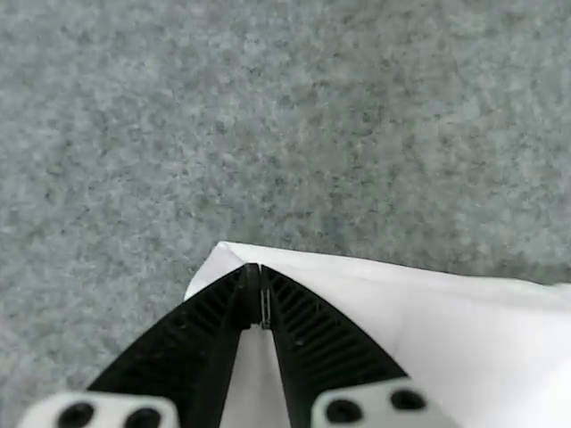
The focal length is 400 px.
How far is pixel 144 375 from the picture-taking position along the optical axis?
0.08 metres

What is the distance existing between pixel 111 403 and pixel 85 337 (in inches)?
2.18

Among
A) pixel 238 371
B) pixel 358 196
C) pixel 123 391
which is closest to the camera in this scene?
pixel 123 391

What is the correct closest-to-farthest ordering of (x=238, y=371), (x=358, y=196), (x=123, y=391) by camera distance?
(x=123, y=391) < (x=238, y=371) < (x=358, y=196)

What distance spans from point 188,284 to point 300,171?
2.03 inches

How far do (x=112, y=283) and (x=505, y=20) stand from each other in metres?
0.17

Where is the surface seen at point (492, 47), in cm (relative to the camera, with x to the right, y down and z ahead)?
(8.0, -6.0, 15.1)

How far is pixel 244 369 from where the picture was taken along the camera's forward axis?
119mm

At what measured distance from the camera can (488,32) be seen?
151mm

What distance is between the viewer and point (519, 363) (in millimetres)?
130

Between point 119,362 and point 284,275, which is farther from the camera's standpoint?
point 284,275

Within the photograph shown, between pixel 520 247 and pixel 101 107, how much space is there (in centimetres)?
15.2

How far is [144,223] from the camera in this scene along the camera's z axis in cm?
12.7

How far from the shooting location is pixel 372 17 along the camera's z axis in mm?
144

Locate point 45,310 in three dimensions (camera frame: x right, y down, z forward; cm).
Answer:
(-6.8, 3.0, 12.1)

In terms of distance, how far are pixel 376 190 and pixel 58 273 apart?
0.343ft

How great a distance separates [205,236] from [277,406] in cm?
5.5

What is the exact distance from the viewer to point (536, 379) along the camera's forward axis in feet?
0.43

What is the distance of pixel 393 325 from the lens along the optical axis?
12.7cm

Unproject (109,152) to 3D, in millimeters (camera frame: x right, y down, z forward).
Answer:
(-51, -17, 127)

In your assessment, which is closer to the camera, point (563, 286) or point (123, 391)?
point (123, 391)

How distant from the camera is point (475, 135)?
0.484 ft

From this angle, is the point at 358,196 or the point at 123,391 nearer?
the point at 123,391
